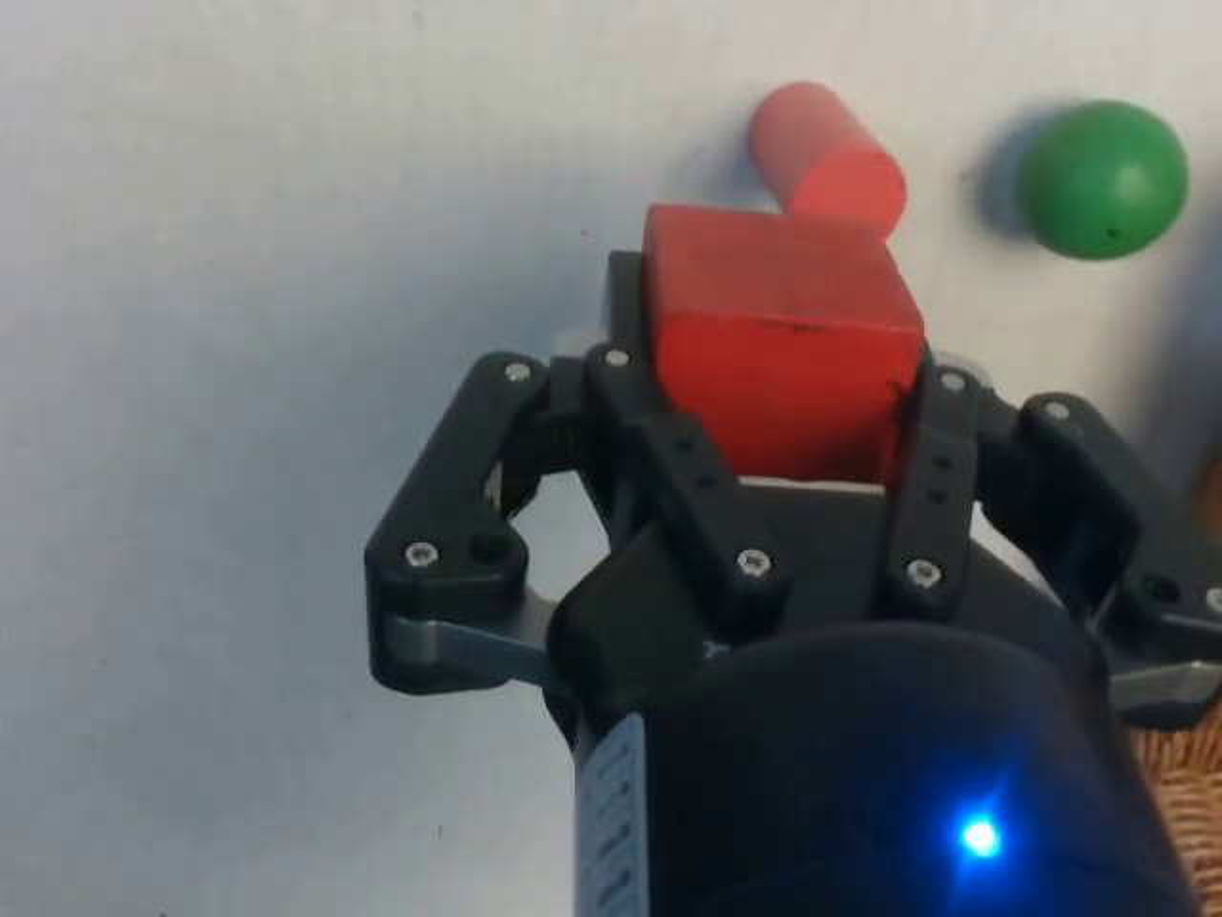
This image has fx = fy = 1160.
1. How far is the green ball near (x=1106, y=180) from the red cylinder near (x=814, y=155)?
About 82 mm.
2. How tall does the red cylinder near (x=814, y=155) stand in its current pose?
About 61 mm.
